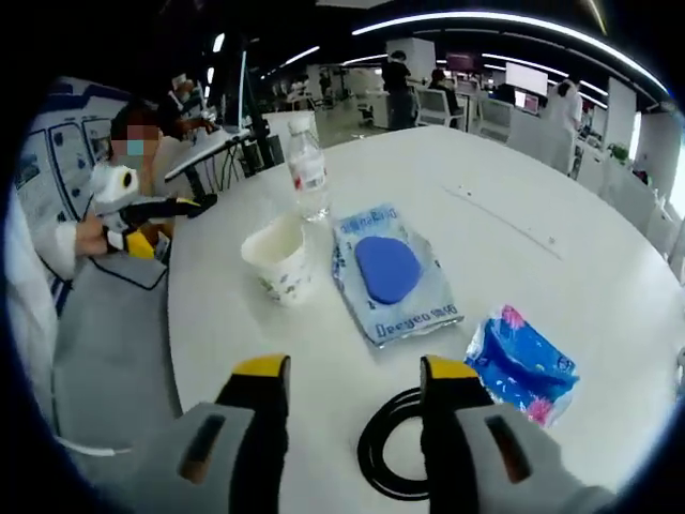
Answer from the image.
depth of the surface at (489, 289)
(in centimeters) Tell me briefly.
The camera is 24.6 centimetres from the surface at (489, 289).
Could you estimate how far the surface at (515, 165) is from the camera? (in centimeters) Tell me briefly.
53.7 centimetres, roughly.
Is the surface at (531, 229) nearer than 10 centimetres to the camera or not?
no
